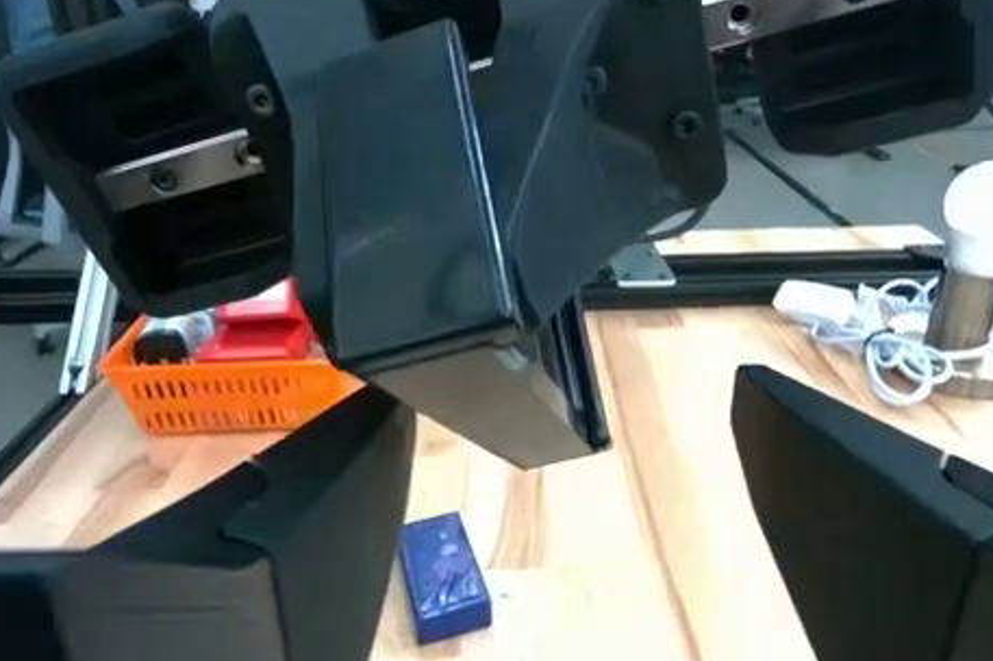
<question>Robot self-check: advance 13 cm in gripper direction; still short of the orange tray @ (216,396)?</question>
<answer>yes</answer>
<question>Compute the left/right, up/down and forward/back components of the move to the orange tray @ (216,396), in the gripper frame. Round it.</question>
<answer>21 cm left / 16 cm down / 30 cm forward</answer>
